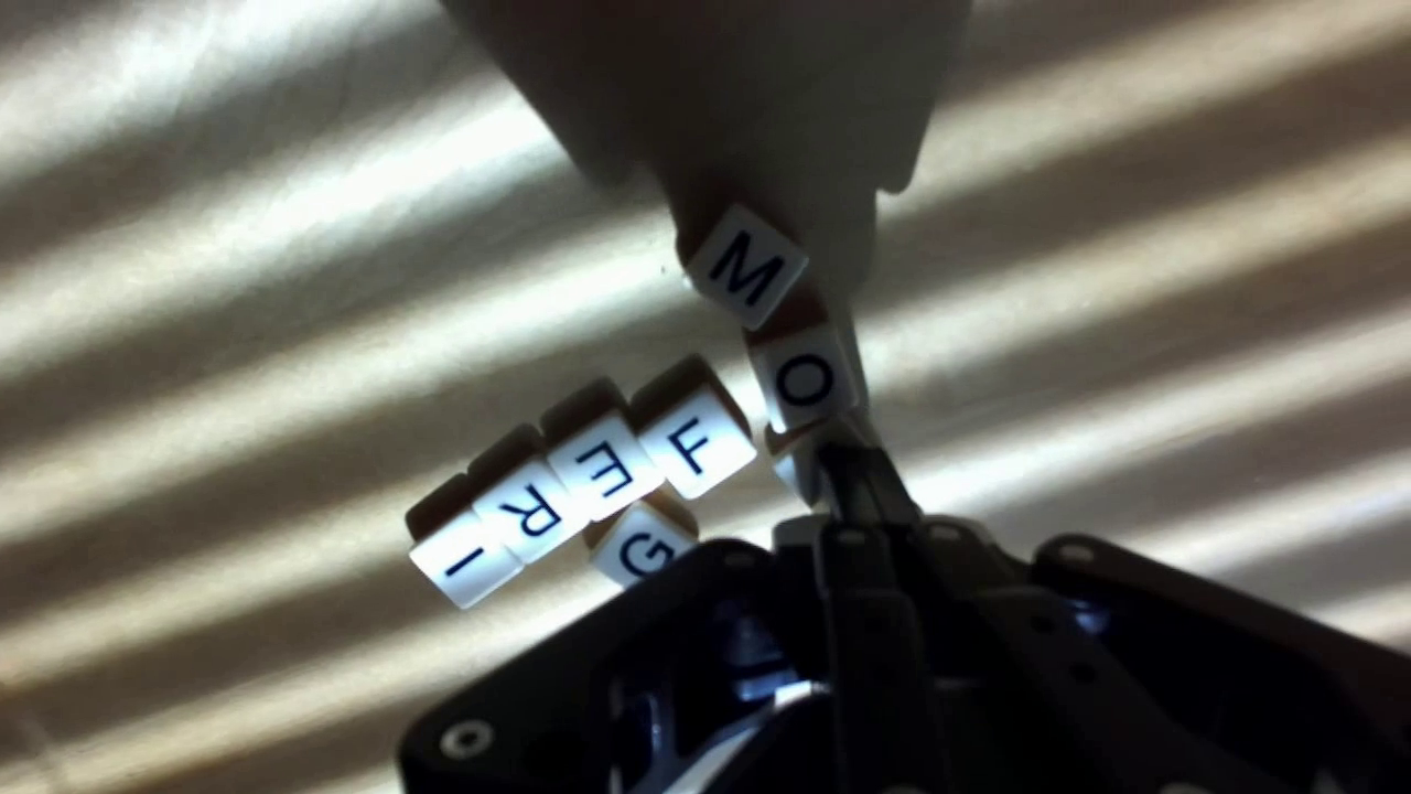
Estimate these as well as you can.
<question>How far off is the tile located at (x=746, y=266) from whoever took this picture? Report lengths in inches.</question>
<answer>6.1 in, roughly.</answer>
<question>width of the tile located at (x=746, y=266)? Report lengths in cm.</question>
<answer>Maybe 1.9 cm.</answer>
